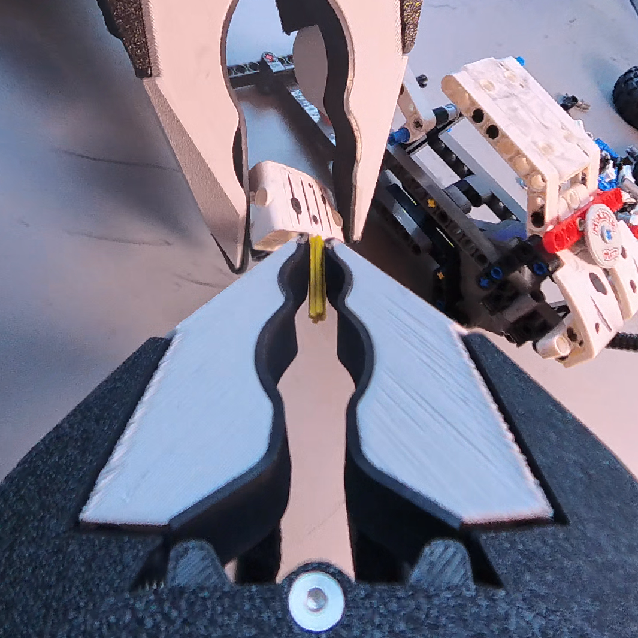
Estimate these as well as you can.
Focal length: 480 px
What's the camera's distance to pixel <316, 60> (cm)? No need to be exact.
approximately 17 centimeters

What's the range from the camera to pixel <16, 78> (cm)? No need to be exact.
approximately 20 centimeters

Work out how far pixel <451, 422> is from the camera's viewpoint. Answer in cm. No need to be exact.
approximately 8 centimeters

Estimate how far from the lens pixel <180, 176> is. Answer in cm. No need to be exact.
approximately 21 centimeters

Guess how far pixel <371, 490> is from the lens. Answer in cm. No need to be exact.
approximately 7 centimeters

